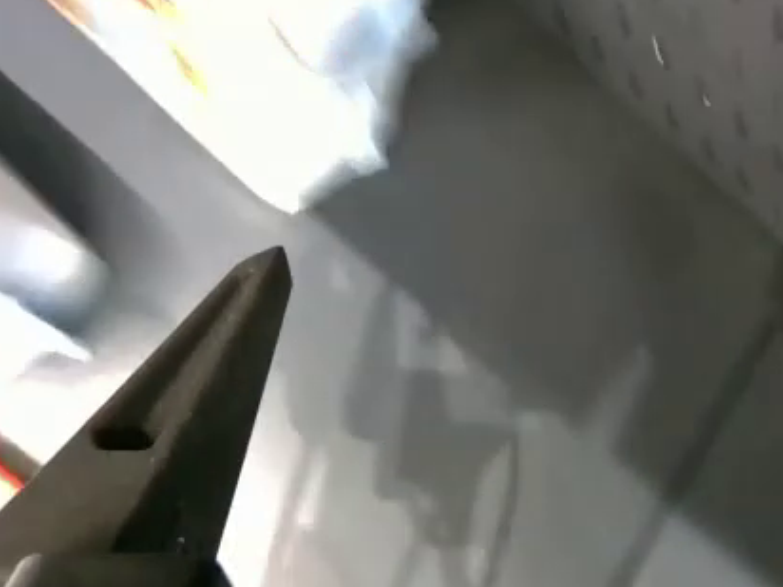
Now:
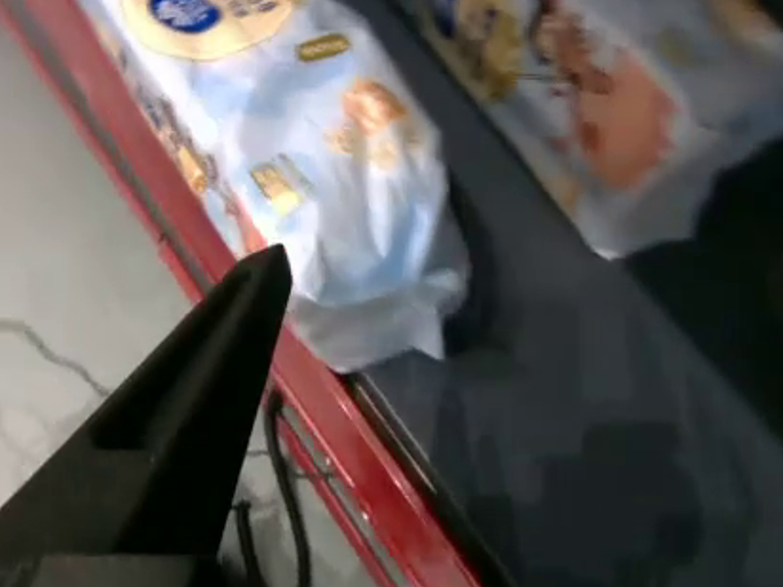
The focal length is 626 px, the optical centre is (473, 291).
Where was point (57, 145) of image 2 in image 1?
out of view
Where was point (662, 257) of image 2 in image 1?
[352, 202]
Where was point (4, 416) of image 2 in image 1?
out of view
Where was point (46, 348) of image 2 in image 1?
out of view
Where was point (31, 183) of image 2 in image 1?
out of view
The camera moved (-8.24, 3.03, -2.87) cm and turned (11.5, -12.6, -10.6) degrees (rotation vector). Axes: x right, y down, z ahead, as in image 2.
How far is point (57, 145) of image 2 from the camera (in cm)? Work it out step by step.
In image 1: out of view, so can't triangulate
Depth by eye ≈ 126.7 cm
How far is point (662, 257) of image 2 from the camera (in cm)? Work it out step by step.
In image 1: (352, 202)
Lens distortion: small
With the camera's turn undone = (352, 202) rotated by (-11.5, 12.6, 10.6) degrees = (498, 321)
Shift in x = 498 − 662 = -164 px
Pixels from centre = 498 − 473 = 25 px
Depth = (focal length × move right − pixels from centre × move ahead) / shift = (626 × (-8.24) − 25 × (-2.87)) / (-164) = (-5158.24 − (-71.75)) / (-164) = -5086.49 / (-164) = 31.0 cm
